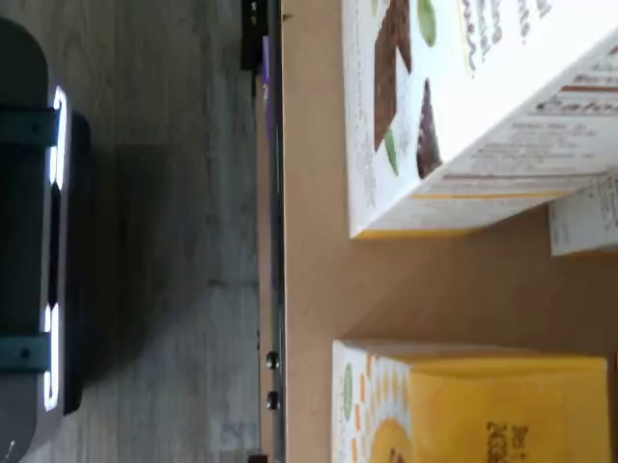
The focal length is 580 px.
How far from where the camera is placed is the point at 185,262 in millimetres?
961

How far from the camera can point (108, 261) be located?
3.108 feet

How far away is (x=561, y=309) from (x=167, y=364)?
30.57 inches

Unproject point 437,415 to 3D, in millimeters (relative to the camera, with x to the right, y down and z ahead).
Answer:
(25, 36, 120)

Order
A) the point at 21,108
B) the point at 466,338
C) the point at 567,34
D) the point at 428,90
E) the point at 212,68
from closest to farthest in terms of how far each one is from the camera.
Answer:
the point at 567,34 → the point at 428,90 → the point at 466,338 → the point at 21,108 → the point at 212,68

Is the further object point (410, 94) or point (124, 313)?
point (124, 313)

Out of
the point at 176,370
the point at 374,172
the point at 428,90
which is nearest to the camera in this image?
the point at 428,90

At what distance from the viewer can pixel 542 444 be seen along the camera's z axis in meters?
0.120

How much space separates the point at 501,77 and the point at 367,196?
118 millimetres

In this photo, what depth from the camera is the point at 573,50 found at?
79 mm

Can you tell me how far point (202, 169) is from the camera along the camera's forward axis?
98.5cm

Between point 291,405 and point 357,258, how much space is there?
0.229 ft

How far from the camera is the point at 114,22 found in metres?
1.003

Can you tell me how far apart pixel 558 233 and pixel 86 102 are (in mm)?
898

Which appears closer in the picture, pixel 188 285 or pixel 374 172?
pixel 374 172

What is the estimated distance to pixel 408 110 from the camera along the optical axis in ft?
0.511

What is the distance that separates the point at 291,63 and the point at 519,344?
0.164 metres

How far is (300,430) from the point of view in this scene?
0.248 m

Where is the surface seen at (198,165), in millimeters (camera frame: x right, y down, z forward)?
(-201, -130, 985)

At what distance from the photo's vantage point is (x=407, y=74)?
0.511 feet

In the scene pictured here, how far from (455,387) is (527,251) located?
0.164 meters

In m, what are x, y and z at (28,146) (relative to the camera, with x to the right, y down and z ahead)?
(-0.302, -0.100, 0.614)
